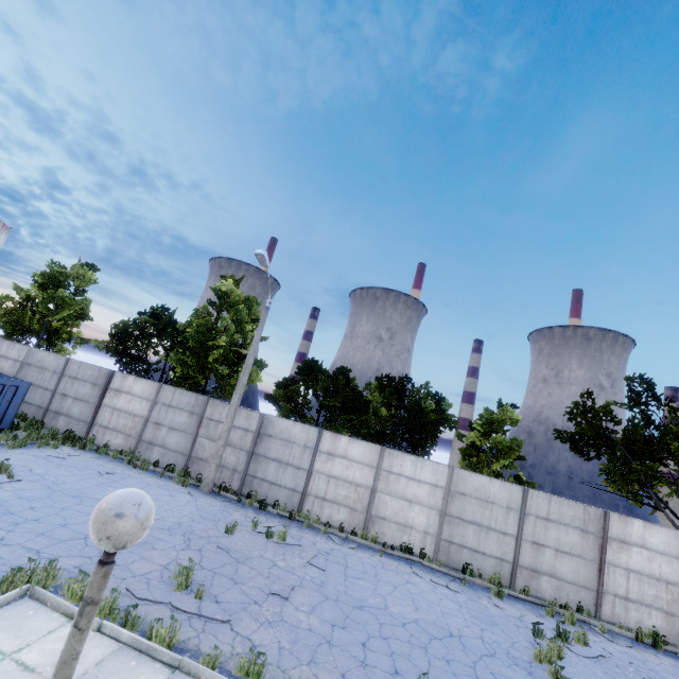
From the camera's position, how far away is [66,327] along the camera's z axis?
76.7ft

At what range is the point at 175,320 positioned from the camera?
25094 millimetres

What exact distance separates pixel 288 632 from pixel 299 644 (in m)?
0.36

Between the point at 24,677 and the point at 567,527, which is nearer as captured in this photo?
the point at 24,677

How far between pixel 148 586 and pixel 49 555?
2261 mm

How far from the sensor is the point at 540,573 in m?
12.9

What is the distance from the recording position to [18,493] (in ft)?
31.2

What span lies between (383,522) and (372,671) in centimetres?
800

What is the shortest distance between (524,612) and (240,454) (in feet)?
39.7

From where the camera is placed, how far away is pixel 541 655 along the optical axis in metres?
8.21

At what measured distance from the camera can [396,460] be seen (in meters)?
14.7

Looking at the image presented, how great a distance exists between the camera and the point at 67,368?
18.3 meters

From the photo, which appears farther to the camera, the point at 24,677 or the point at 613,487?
the point at 613,487

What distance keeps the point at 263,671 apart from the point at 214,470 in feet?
31.9

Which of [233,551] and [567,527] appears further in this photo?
[567,527]

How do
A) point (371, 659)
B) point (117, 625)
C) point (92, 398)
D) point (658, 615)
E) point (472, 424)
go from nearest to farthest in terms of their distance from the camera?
1. point (117, 625)
2. point (371, 659)
3. point (658, 615)
4. point (92, 398)
5. point (472, 424)

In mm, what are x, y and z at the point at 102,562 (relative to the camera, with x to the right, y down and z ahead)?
(-1303, 1227, 1865)

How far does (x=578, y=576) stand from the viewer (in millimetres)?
12648

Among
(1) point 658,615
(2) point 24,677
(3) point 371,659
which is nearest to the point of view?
(2) point 24,677

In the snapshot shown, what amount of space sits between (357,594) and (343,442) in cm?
653

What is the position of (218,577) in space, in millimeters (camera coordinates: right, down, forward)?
(-2888, 5662, 8070)

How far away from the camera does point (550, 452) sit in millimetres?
79438

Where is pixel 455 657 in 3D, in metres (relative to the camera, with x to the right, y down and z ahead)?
(2.58, 7.05, 7.53)
